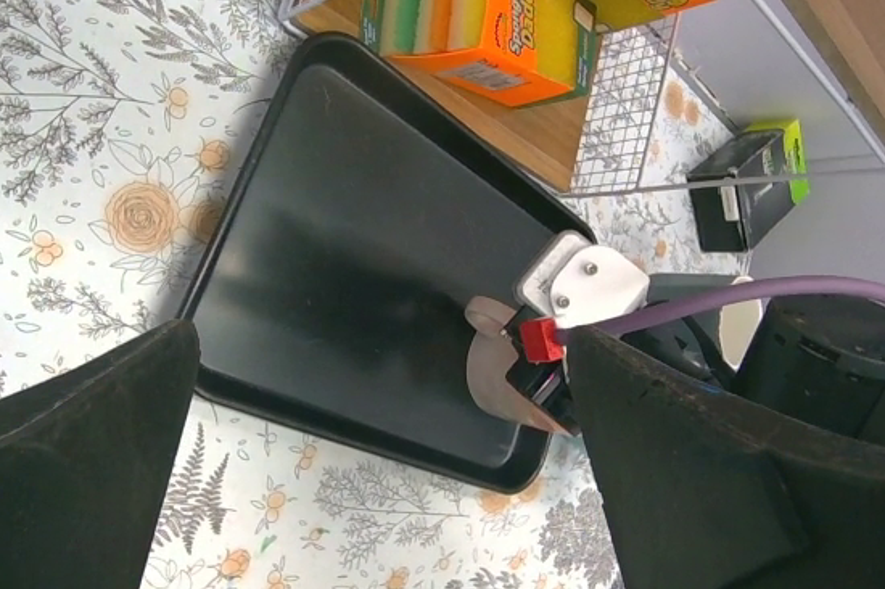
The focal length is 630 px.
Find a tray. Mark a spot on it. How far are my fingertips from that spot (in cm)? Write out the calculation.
Where the fingertips would meet: pixel (380, 336), depth ~ 14.9 cm
Tray: pixel (335, 255), depth ~ 42.7 cm
Forward = object depth - fingertip depth = 42.7 - 14.9 = 27.8 cm
Right of the fingertips ~ -3.3 cm
Down from the fingertips ~ -2.1 cm
Distance = sqrt(forward**2 + right**2 + down**2) = sqrt(27.8**2 + (-3.3)**2 + (-2.1)**2) = 28.1 cm
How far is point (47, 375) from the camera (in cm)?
32.3
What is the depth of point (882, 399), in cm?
23.7
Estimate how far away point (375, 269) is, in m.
0.447
